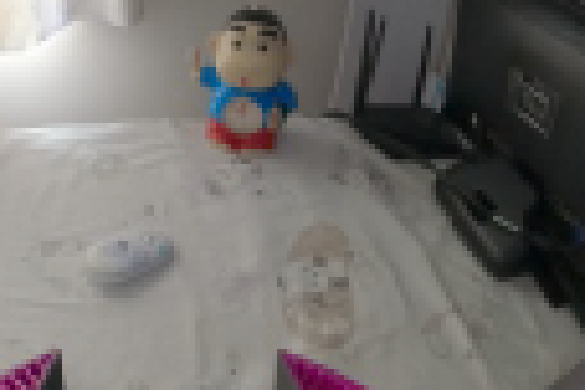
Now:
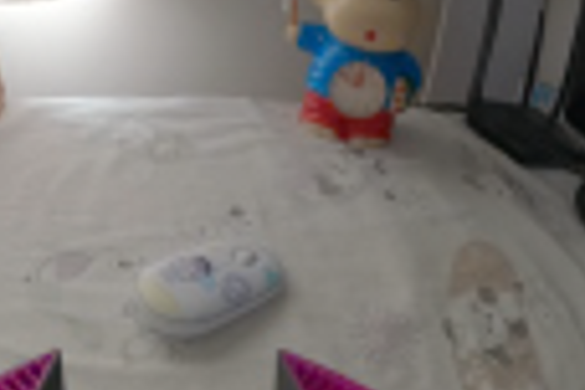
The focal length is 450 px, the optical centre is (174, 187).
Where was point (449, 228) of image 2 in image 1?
[301, 214]
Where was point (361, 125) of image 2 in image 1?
[248, 140]
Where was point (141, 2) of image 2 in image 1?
[89, 42]
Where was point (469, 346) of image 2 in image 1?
[293, 292]
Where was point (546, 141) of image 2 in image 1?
[428, 136]
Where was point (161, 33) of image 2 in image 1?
[108, 62]
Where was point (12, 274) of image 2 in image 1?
[16, 256]
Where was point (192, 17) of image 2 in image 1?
[132, 49]
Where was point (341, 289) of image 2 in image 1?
[209, 257]
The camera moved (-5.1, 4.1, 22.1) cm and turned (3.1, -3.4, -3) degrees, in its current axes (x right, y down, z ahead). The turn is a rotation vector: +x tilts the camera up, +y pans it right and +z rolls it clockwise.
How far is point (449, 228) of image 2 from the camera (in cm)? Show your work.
Same point in image 1: (301, 214)
Lens distortion: too large to triangulate
Estimated depth ≈ 36.3 cm
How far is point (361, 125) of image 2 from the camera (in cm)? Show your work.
Same point in image 1: (248, 140)
Lens distortion: too large to triangulate
Estimated depth ≈ 47.9 cm
